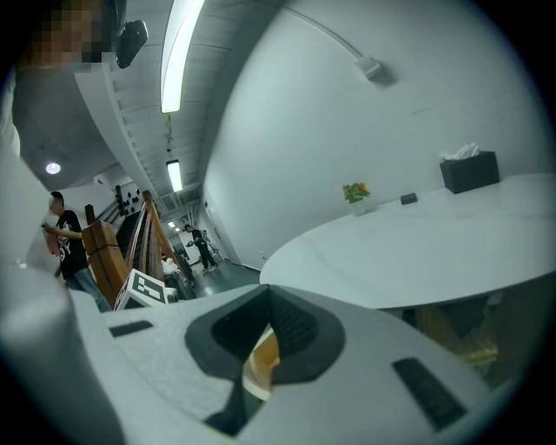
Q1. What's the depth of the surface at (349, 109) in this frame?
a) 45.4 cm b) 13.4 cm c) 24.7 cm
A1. a)

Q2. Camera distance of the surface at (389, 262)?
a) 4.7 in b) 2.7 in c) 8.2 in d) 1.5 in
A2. c)

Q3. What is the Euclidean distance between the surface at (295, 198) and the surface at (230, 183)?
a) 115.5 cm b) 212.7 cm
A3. a)

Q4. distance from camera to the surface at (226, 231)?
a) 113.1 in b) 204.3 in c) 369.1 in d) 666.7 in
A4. a)

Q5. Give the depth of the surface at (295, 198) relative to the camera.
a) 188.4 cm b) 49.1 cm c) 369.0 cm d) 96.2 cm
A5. d)

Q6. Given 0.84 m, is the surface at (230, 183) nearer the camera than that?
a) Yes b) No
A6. b)

